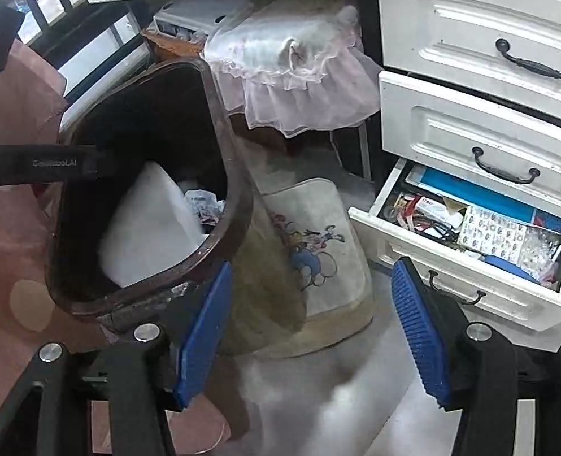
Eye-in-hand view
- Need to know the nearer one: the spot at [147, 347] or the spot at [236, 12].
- Pretty sure it's the spot at [147, 347].
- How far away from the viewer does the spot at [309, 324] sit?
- Approximately 0.514 m.
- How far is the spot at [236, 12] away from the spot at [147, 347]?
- About 0.760 m, straight-line.
